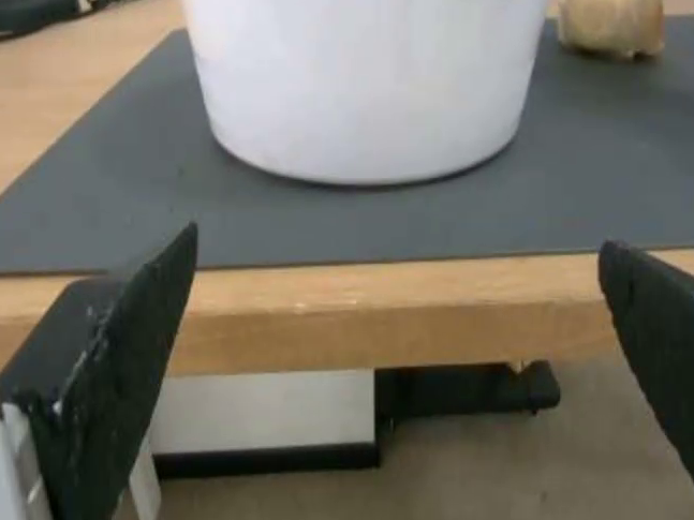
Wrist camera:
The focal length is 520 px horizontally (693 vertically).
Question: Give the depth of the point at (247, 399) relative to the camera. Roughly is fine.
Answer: 41 inches

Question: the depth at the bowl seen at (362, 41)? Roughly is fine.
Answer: 8 inches

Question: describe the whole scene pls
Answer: The camera looks past two black gripper fingers at the edge of a light wooden table with a dark grey mat on it. A white tapered container stands on the mat, with a small tan object behind it to the right. Below the tabletop there's a pale panel, some black parts and a beige-brown floor.

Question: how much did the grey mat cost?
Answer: can't tell from the photo

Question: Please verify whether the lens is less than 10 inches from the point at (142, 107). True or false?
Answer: false

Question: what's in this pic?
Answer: A white round container sits on a dark grey mat on a wooden table, seen between two black gripper fingers.

